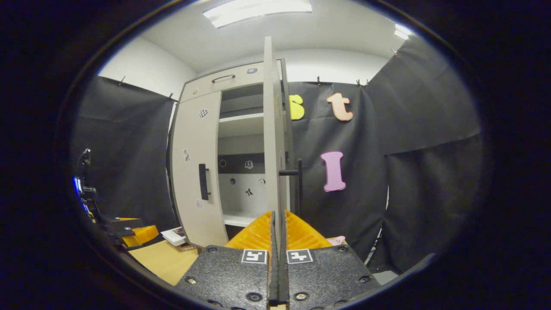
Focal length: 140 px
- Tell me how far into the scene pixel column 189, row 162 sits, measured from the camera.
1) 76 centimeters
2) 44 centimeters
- 2) 44 centimeters
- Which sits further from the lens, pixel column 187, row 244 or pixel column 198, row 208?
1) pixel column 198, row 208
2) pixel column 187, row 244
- 2) pixel column 187, row 244
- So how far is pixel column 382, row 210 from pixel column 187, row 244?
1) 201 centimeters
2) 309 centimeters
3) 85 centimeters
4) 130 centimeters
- 4) 130 centimeters
